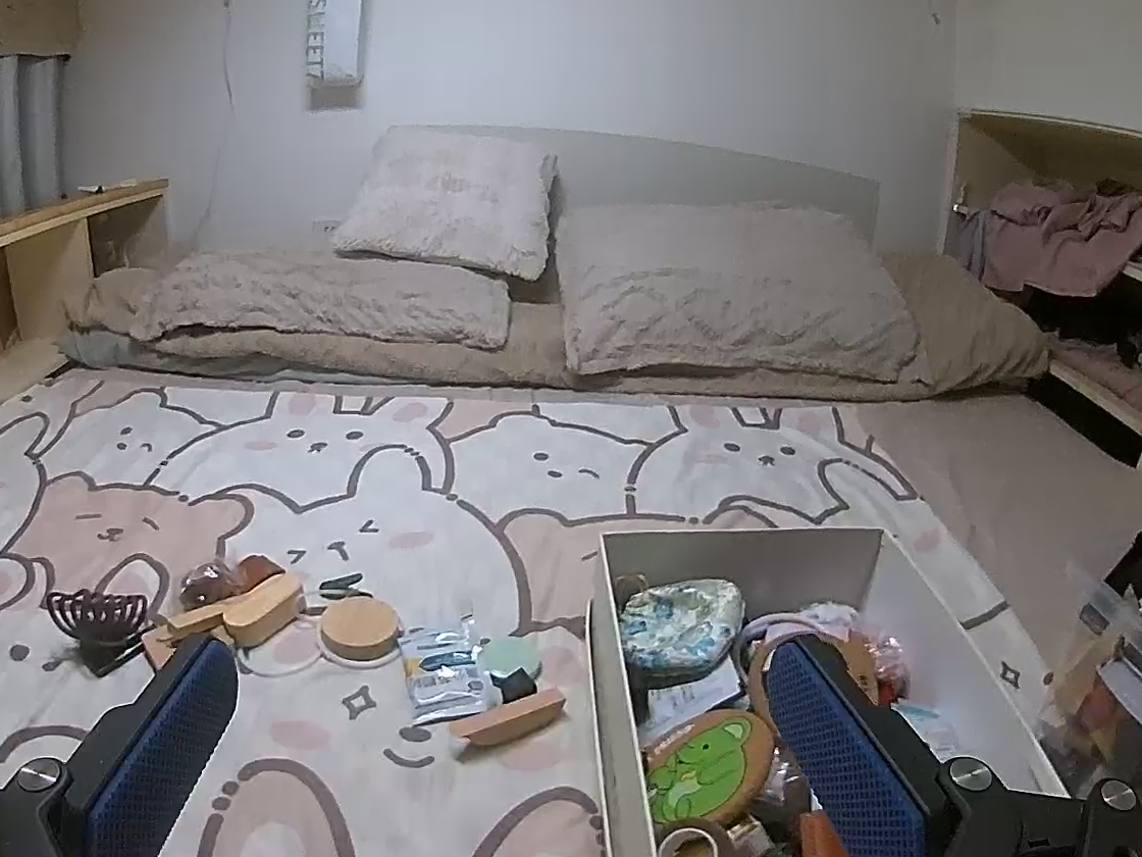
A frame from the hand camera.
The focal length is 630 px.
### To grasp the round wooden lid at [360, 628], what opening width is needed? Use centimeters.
roughly 6.8 cm

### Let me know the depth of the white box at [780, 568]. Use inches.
The white box at [780, 568] sits about 19.4 in away.

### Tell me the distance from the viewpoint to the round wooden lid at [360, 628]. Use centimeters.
About 51.0 cm from the camera.

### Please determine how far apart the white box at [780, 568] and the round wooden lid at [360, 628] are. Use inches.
Looks like 14.1 in.

